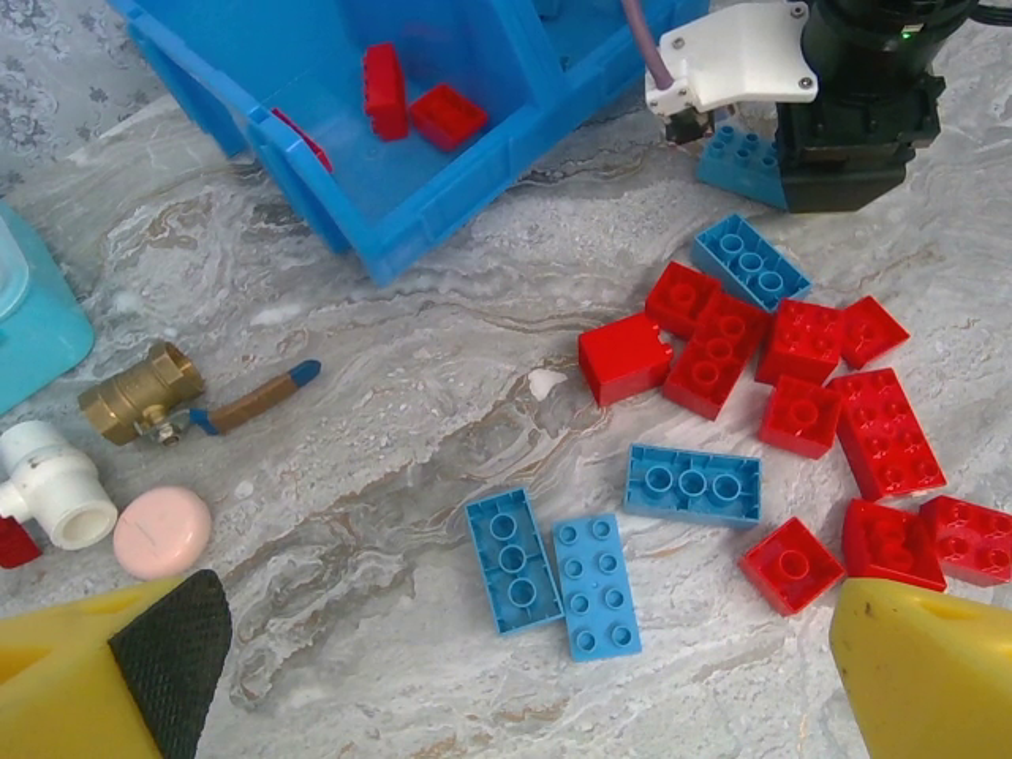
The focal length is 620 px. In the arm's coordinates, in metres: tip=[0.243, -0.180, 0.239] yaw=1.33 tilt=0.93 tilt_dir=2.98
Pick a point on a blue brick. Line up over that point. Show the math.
Blue brick: at (740, 162)
Going straight down, the gripper lands at: (578, 673)
Error right in the picture: about 0.114 m
Error up in the picture: about 0.282 m
Picture right, in the arm's axes = (cos(yaw), sin(yaw)) = (cos(1.33), sin(1.33)) = (0.238, 0.971)
Picture up, in the arm's axes = (-sin(yaw), cos(yaw)) = (-0.971, 0.238)
Move = error right * picture right + error up * picture up = 0.114 * (0.238, 0.971) + 0.282 * (-0.971, 0.238) = (-0.247, 0.178) m
Target = tip + move = (0.243, -0.180) + (-0.247, 0.178) = (-0.004, -0.002) m
Distance to move = sqrt((-0.247)^2 + 0.178^2) = 0.304 m
Lined up before the move (within 0.02 m)? 0.304 >= 0.02, so no
